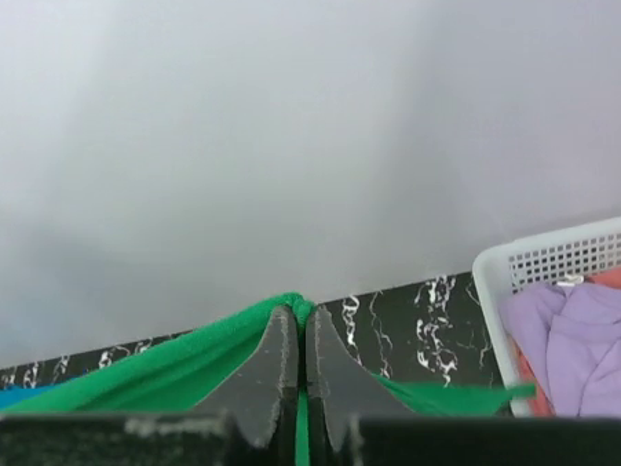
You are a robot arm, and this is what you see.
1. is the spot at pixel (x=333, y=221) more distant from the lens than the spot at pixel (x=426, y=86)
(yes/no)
yes
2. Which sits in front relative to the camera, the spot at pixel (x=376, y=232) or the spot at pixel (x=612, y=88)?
spot at pixel (x=612, y=88)
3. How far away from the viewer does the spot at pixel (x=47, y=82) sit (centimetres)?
57.7
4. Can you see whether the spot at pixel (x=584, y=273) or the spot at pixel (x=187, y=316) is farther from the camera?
spot at pixel (x=187, y=316)
